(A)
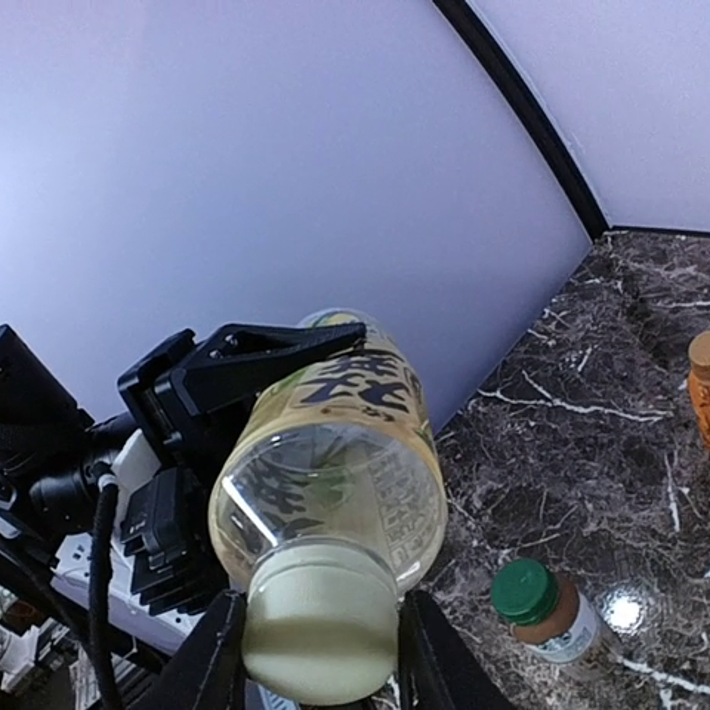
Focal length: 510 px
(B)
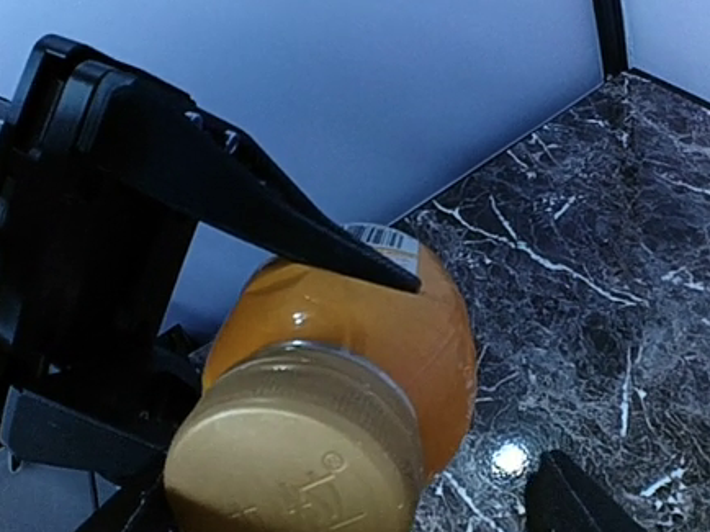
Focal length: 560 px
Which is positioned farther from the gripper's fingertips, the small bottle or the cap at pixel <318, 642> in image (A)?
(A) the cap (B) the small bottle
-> B
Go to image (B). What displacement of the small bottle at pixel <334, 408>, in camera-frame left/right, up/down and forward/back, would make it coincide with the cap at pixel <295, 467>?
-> left: 0.6 cm / down: 0.9 cm / back: 0.2 cm
